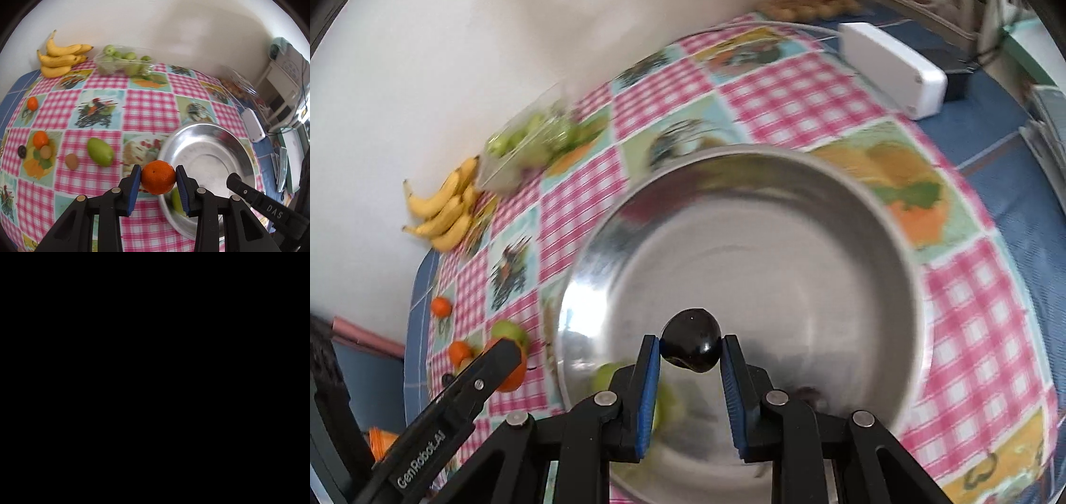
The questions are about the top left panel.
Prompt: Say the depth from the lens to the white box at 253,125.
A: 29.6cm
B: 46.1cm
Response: A

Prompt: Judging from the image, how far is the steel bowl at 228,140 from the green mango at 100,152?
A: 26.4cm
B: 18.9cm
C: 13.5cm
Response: A

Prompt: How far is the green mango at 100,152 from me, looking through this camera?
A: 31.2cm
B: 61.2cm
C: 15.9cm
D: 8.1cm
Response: C

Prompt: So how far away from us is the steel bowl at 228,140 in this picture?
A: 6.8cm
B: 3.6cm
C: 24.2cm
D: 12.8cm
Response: C

